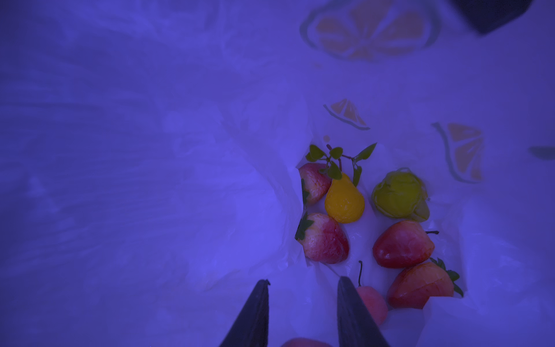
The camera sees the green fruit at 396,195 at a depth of 25.8 cm.
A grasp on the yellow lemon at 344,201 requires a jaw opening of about 5.1 cm.
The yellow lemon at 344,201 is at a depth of 25.6 cm.
